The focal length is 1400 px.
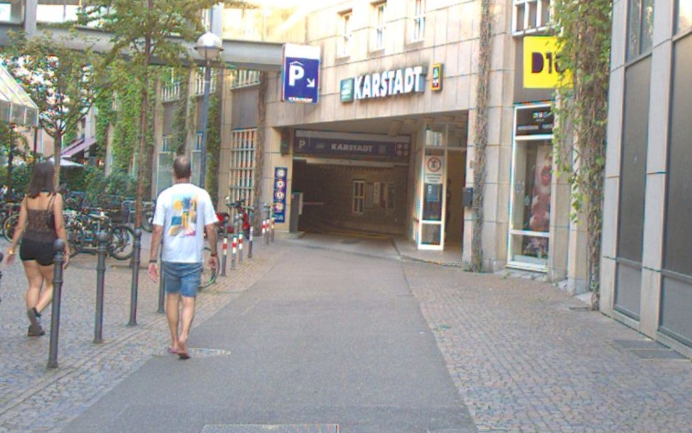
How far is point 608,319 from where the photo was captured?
1721cm

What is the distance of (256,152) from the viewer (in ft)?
149

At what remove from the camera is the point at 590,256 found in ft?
73.9

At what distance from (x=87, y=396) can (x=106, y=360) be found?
1.93 meters

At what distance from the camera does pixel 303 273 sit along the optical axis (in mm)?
26836

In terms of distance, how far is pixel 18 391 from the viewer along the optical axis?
10644 mm

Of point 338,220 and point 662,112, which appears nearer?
point 662,112

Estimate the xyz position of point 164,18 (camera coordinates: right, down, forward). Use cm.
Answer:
(-354, -369, 2726)

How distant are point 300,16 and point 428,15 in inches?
364

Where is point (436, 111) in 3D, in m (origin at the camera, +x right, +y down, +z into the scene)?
(2.05, -2.28, 31.64)

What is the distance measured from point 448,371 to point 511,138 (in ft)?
54.9

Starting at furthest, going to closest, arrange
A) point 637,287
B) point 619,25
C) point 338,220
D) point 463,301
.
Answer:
point 338,220, point 463,301, point 619,25, point 637,287

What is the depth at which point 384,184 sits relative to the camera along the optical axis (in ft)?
156

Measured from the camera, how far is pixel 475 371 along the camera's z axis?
12187 millimetres

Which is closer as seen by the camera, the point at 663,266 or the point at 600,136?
the point at 663,266

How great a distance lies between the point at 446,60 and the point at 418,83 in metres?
1.19

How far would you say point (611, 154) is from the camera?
18730mm

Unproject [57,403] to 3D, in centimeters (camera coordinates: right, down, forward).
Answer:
(-213, 132, 1040)

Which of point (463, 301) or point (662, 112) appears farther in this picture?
point (463, 301)

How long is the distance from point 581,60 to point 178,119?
34708 millimetres

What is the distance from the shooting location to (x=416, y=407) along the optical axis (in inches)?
395

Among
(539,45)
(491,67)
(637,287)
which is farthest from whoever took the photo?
(491,67)

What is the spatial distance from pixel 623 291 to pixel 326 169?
3542 centimetres
